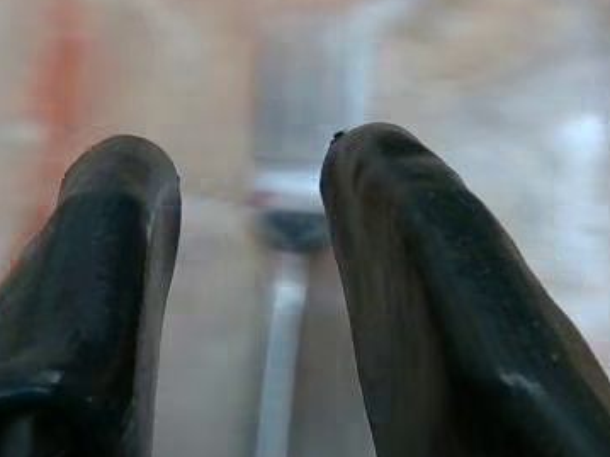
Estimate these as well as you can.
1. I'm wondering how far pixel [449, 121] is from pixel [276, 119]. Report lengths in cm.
4.0 cm.
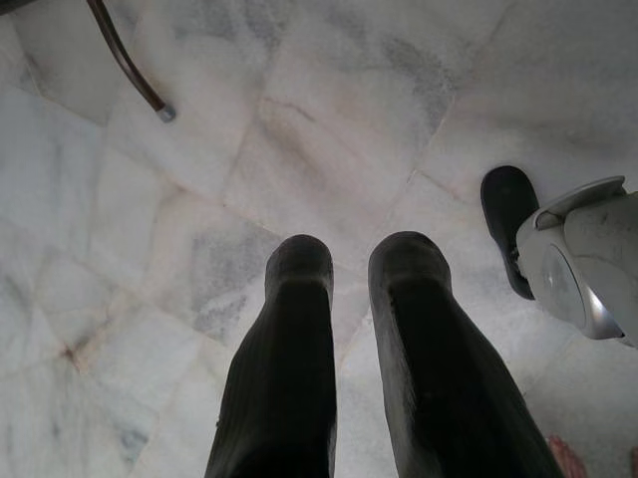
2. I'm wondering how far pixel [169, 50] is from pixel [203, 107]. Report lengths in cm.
11.5 cm.
